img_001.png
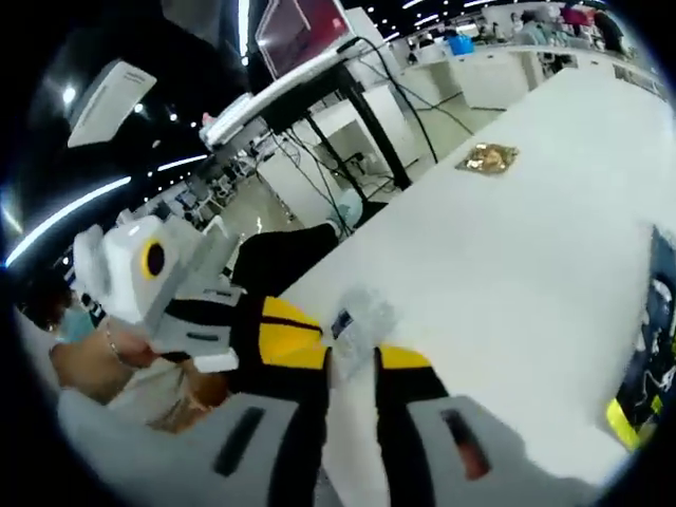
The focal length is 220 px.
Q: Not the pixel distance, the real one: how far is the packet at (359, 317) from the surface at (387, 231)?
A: About 8.9 centimetres.
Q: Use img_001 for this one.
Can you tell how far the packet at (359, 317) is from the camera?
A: About 15.8 centimetres.
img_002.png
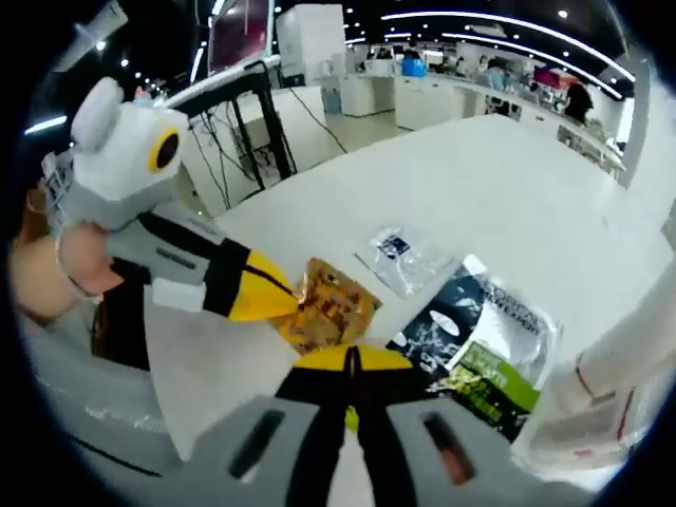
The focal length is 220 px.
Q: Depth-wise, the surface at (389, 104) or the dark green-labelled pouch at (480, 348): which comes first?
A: The dark green-labelled pouch at (480, 348).
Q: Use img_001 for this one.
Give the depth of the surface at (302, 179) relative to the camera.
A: About 153.1 centimetres.
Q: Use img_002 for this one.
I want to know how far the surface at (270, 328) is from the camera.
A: About 14.9 centimetres.
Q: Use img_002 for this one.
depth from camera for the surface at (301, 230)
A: About 22.1 centimetres.
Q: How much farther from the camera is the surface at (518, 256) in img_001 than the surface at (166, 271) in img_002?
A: 3.3 centimetres.
